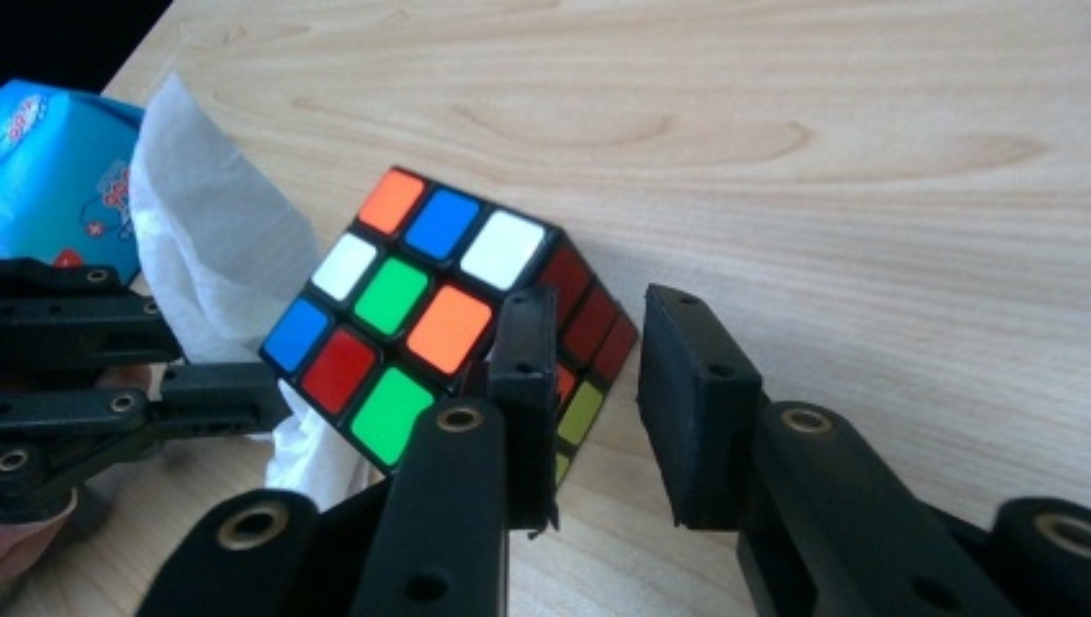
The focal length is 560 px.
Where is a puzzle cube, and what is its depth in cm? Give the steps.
Location: (379, 335)
Endpoints: (375, 462), (546, 223)
Size in pixels = √((546 - 375)² + (462 - 223)²) = 294 px
Actual size ≈ 5.2 cm
Depth = focal length × actual size / size in pixels = 560 × 5.2 / 294 = 9.9 cm
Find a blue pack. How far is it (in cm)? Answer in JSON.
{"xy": [70, 129], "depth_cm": 24.6}
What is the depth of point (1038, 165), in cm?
12.7
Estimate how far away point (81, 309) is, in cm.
15.6
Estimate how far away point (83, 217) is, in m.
0.255
